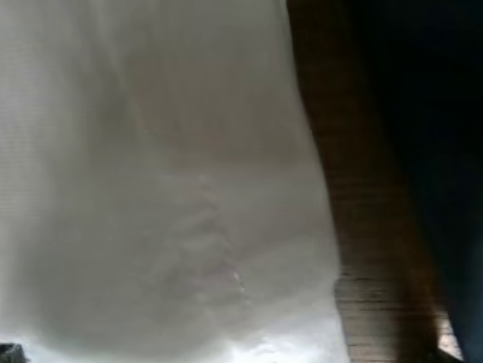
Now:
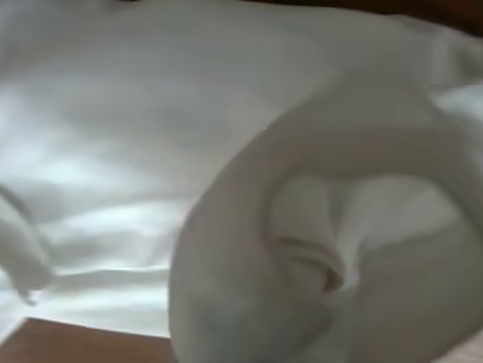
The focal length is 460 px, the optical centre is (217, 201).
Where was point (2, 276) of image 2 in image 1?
out of view
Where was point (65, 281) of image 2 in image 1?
out of view
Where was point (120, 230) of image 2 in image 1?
out of view
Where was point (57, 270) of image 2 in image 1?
out of view
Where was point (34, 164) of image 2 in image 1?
out of view
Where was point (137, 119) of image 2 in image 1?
out of view
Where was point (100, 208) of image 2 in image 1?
out of view
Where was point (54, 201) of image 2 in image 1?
out of view
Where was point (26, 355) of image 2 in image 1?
out of view
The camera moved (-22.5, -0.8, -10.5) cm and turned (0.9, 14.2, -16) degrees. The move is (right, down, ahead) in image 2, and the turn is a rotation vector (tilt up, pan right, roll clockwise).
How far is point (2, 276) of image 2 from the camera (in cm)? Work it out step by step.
Same point in image 1: out of view, so can't triangulate
Depth by eye ~ 18.4 cm
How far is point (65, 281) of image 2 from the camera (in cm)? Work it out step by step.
Same point in image 1: out of view, so can't triangulate
Depth by eye ~ 19.4 cm
